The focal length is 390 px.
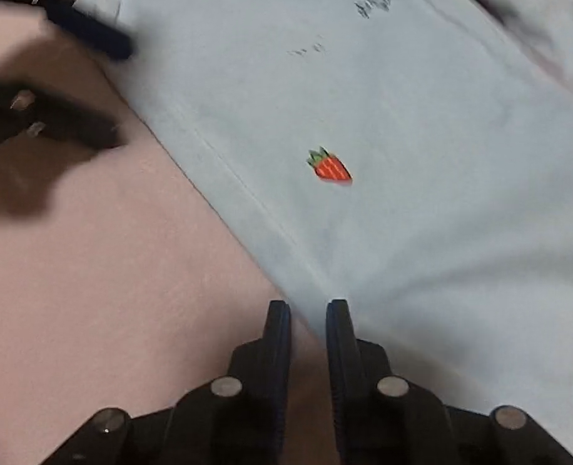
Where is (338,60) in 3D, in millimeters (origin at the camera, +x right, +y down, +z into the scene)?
(24, -83, 171)

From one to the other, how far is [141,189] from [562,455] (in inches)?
6.99

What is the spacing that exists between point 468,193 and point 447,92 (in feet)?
0.170

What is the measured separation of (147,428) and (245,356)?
0.033 metres

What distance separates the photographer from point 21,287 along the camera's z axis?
0.488 ft

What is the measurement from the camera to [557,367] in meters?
0.115

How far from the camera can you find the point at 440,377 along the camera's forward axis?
12.3 centimetres

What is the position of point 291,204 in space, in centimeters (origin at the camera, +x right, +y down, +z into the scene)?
(0.2, -1.1, 15.3)

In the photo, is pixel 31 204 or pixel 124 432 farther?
pixel 31 204

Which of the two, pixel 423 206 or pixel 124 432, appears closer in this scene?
pixel 124 432

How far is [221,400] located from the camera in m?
0.076

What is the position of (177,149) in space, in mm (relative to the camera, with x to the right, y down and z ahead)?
(-51, -38, 171)

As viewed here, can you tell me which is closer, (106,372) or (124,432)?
(124,432)

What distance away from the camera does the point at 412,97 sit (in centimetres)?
15.9

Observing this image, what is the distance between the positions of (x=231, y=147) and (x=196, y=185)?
2.3cm

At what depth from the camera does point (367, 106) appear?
16.0 centimetres

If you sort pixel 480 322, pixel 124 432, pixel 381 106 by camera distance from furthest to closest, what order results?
pixel 381 106 → pixel 480 322 → pixel 124 432

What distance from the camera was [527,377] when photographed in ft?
0.383

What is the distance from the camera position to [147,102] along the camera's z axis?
0.592 ft

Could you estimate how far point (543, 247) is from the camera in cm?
12.6

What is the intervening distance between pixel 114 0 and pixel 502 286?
27.7cm

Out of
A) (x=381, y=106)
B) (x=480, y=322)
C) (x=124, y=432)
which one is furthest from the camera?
(x=381, y=106)

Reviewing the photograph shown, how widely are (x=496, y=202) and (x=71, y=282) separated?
183 millimetres
